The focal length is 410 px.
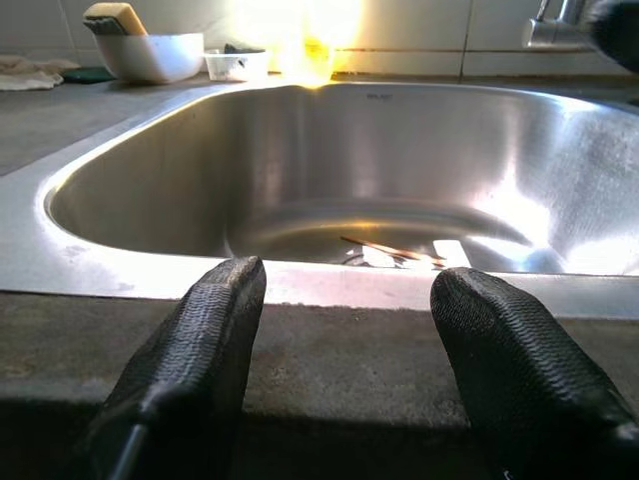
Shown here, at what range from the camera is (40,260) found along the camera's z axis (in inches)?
5.49

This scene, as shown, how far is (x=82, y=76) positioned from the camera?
1.708 ft

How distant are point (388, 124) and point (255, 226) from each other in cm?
22.2

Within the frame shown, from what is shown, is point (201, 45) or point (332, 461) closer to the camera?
point (332, 461)

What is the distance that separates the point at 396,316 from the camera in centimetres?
11.3

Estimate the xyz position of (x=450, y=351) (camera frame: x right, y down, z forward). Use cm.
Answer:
(3.1, 2.6, 9.5)

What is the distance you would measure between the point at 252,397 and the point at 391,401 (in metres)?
0.031

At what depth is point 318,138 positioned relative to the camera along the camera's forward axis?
0.543 meters

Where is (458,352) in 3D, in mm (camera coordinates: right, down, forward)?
(31, 25, 91)

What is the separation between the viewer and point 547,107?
1.470ft

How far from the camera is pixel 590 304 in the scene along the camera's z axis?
0.384 ft

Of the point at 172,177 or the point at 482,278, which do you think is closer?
the point at 482,278

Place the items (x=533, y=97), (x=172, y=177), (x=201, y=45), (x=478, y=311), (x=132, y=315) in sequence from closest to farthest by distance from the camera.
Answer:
(x=478, y=311) < (x=132, y=315) < (x=172, y=177) < (x=533, y=97) < (x=201, y=45)

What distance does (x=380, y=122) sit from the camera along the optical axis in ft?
1.760

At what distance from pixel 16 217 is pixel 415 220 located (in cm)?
47.7

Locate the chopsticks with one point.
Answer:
(389, 249)

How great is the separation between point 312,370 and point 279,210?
462mm

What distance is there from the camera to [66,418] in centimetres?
9.2
